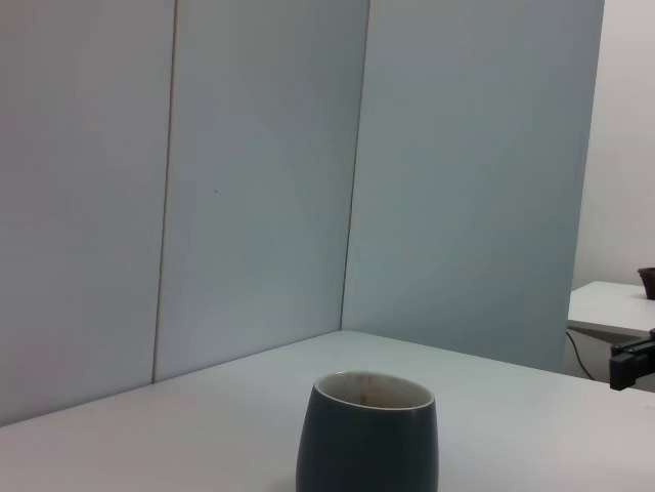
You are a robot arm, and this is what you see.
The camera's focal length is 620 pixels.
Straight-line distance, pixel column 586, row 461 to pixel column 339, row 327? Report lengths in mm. 502
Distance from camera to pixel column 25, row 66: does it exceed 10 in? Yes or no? yes
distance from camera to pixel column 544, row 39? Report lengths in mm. 964
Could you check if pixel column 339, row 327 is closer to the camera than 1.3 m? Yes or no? yes
